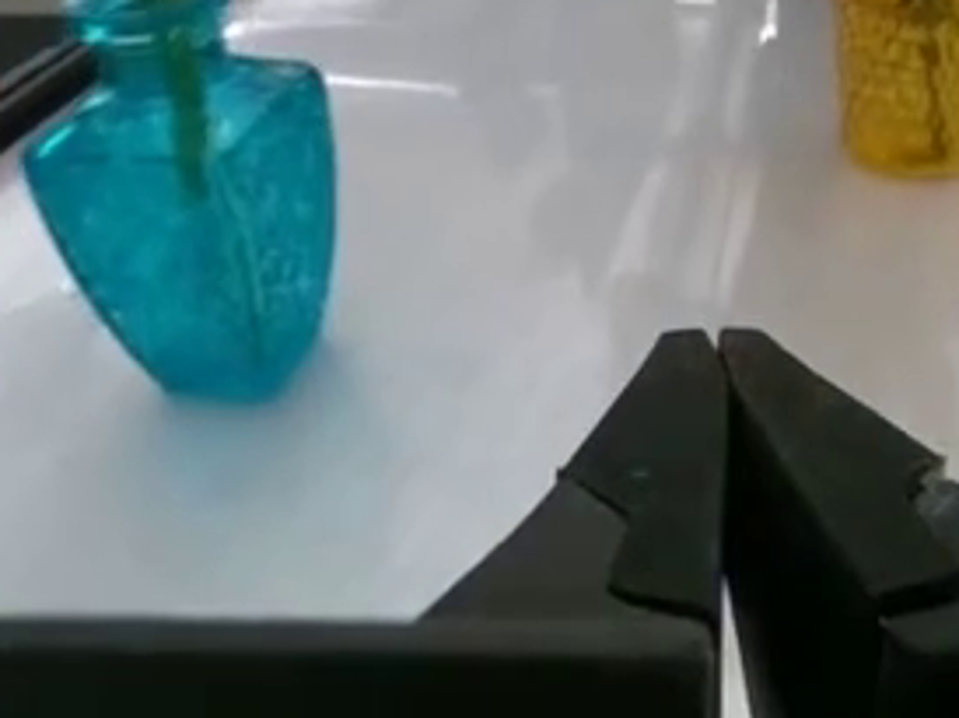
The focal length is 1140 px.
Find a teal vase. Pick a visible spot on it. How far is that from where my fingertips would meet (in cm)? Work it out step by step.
Where the fingertips would meet: pixel (712, 403), depth ≈ 11.0 cm
Teal vase: pixel (183, 162), depth ≈ 30.7 cm
Forward = object depth − fingertip depth = 30.7 − 11.0 = 19.7 cm
Right of the fingertips ≈ -12.5 cm
Down from the fingertips ≈ -3.0 cm
Total distance = √(forward² + right² + down²) = √(19.7² + (-12.5)² + (-3.0)²) = 23.5 cm
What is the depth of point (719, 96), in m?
0.532
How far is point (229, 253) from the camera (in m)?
0.323
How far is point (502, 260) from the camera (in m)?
0.423
